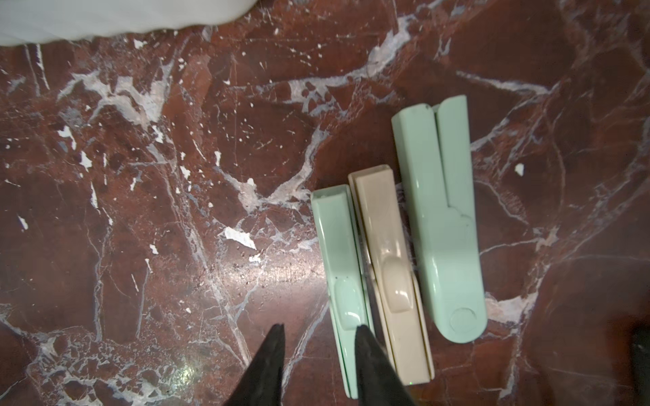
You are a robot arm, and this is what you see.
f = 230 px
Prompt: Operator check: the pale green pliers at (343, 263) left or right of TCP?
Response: right

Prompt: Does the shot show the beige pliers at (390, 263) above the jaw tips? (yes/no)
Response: yes

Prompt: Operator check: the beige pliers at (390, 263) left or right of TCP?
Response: right

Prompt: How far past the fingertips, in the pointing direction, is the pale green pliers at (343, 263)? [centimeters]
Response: 4.8

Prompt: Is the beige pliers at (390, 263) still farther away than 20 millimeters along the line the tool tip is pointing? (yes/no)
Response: yes

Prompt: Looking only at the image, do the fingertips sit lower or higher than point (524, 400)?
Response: higher

